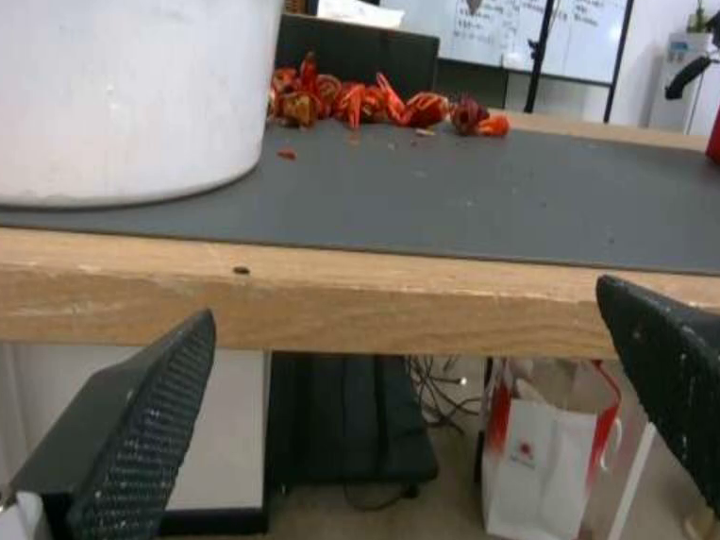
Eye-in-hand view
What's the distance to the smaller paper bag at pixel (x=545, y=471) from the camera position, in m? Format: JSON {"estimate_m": 1.048}
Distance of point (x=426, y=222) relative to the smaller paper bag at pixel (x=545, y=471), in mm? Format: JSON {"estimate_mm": 969}
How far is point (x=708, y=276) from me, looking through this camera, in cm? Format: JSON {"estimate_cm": 23.0}
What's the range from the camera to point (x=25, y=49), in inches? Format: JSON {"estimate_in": 6.4}
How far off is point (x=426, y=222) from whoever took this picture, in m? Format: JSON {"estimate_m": 0.241}
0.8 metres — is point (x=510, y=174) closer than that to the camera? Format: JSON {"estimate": true}
